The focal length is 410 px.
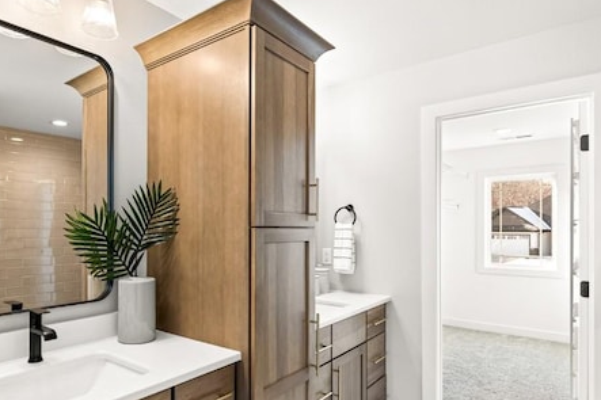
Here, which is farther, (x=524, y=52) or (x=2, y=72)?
(x=524, y=52)

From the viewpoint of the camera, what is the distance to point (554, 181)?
5665 mm

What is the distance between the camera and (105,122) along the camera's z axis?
68.5 inches

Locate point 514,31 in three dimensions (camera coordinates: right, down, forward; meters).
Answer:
(1.17, -0.92, 2.56)

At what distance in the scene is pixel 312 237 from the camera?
72.9 inches

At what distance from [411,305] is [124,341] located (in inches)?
76.2

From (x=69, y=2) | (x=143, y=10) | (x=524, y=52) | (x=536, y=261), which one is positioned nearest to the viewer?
(x=69, y=2)

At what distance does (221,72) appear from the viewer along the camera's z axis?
1.60m

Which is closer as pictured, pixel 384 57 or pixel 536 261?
pixel 384 57

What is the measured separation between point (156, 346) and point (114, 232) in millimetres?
475

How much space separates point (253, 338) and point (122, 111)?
116 centimetres

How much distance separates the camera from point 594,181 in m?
2.35

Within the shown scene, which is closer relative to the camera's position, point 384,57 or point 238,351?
point 238,351

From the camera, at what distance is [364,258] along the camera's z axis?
3044 mm

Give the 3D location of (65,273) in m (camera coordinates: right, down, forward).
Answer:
(-0.94, 0.29, 1.53)

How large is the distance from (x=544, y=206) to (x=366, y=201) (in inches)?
148

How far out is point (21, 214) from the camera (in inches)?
55.7

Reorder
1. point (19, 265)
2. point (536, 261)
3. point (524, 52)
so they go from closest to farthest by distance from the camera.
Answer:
point (19, 265)
point (524, 52)
point (536, 261)

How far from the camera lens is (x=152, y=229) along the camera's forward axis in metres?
1.68

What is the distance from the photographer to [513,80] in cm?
264

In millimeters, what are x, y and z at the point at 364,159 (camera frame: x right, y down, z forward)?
(441, -284, 3104)

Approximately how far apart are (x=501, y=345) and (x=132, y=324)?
15.8ft

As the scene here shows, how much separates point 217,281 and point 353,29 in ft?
5.43
